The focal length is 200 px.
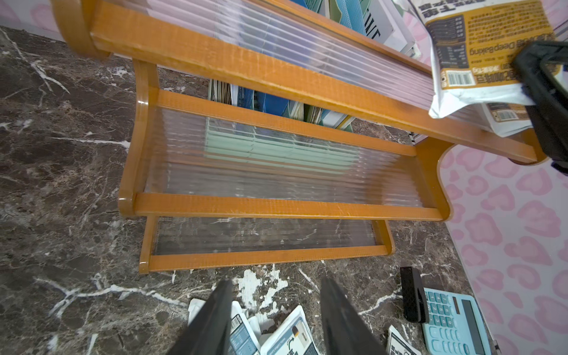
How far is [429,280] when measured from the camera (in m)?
0.502

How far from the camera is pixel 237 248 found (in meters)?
0.356

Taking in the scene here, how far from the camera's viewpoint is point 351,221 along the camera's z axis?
47.7 centimetres

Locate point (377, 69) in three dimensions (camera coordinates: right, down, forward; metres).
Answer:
(0.095, -0.096, 0.189)

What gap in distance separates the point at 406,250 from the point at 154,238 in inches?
22.43

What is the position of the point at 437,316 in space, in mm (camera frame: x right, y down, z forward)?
(358, 291, 443)

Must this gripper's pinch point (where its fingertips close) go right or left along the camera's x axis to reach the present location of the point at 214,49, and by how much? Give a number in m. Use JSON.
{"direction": "left", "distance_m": 0.036}

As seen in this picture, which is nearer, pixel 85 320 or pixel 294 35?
pixel 294 35

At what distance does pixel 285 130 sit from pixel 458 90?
195 millimetres

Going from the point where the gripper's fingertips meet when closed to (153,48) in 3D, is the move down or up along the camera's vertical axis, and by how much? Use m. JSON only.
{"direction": "up", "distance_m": 0.108}

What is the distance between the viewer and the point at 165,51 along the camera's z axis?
0.098 meters

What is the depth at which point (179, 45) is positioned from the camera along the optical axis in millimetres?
104

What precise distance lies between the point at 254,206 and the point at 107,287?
23.7 centimetres

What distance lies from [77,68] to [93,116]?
0.350 ft

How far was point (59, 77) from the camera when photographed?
0.358m

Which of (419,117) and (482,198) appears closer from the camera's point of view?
(419,117)

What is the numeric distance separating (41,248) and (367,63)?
0.447m

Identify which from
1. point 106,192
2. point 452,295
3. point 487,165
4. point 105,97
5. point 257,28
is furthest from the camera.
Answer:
point 487,165

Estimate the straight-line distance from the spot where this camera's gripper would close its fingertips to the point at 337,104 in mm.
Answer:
116

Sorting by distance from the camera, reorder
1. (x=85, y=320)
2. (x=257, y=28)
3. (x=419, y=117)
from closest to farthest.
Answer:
1. (x=257, y=28)
2. (x=419, y=117)
3. (x=85, y=320)

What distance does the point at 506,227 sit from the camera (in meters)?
0.563

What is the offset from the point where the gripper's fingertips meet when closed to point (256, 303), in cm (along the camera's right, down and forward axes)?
(-3.6, 14.9, 24.0)

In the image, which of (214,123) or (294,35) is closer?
(294,35)

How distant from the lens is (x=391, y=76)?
0.642 ft

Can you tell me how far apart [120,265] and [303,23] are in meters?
0.366

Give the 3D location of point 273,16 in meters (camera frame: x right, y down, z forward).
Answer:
(-0.003, -0.117, 0.154)

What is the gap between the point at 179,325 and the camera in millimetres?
286
